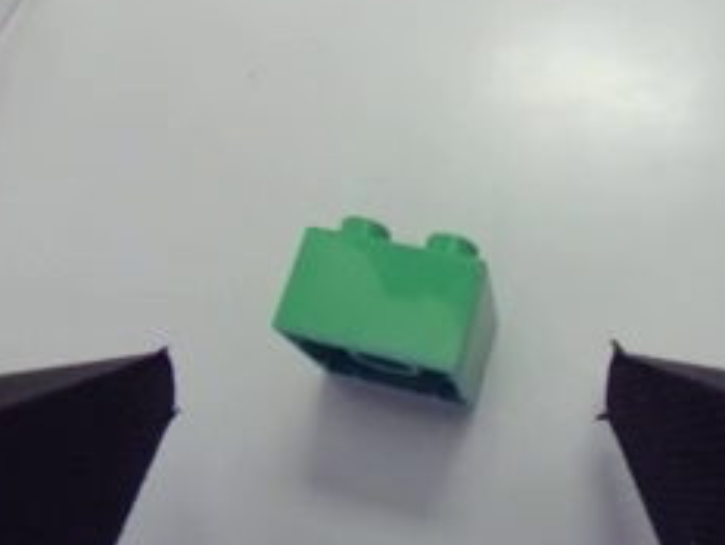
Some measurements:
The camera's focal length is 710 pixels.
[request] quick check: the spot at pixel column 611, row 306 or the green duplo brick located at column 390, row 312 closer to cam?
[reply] green duplo brick located at column 390, row 312
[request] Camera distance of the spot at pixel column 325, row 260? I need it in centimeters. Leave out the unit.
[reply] 11.8
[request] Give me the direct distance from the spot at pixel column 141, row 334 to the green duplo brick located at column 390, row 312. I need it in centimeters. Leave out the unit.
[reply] 7.2
